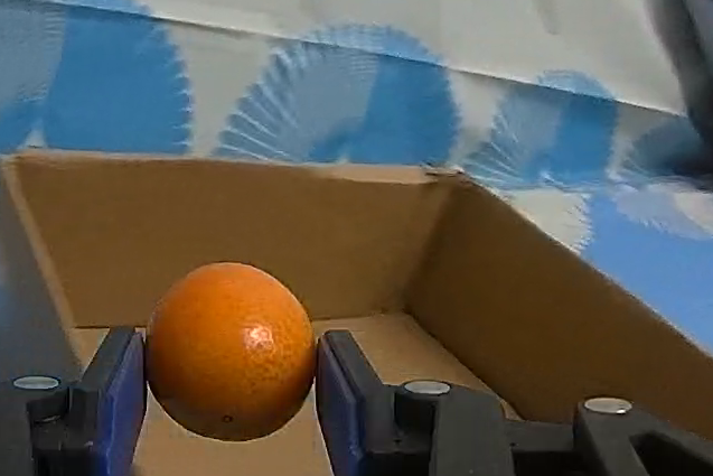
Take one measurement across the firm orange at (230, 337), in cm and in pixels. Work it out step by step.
True span ≈ 3.3 cm
Opposite edges: (230, 262), (230, 439)
Span in pixels = 439 − 262 = 177 px
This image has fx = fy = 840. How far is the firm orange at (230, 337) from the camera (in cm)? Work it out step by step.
Depth = focal length × true span / span in pixels = 840 × 3.3 / 177 = 15.7 cm
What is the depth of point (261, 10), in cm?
72.3
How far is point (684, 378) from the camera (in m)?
0.352
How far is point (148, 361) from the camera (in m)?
0.151
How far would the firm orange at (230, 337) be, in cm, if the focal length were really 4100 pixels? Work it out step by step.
Depth = focal length × true span / span in pixels = 4100 × 3.3 / 177 = 76.4 cm
